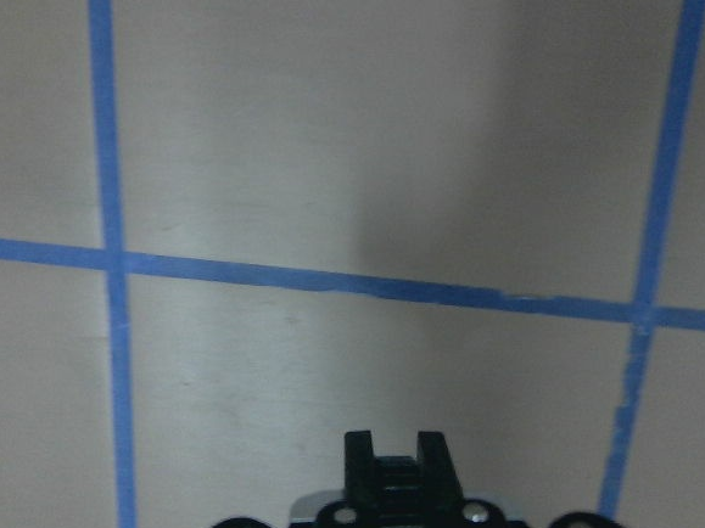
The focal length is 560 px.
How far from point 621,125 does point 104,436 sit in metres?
0.28

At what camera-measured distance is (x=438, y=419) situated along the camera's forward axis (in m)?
0.27

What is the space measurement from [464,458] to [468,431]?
0.048ft

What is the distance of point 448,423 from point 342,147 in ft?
0.46

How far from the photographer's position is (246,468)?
0.28m

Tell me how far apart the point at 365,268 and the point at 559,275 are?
0.281ft

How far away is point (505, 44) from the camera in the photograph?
0.745 feet

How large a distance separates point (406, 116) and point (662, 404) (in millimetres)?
180

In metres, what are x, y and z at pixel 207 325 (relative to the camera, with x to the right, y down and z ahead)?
(-0.067, 0.028, 0.261)

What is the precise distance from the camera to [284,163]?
0.24 m

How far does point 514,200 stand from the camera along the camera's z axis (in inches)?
9.56

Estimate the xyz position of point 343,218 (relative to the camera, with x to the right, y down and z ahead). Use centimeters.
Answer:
(-0.4, -2.0, 24.7)

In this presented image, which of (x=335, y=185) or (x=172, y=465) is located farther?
(x=172, y=465)

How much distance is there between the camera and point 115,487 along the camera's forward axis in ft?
0.93

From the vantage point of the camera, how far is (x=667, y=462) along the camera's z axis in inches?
10.75

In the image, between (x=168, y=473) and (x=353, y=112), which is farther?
(x=168, y=473)

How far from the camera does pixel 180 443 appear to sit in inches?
10.91

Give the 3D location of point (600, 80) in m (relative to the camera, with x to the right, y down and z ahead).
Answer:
(0.101, -0.074, 0.230)

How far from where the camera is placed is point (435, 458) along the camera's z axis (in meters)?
0.14

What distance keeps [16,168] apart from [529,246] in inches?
8.91
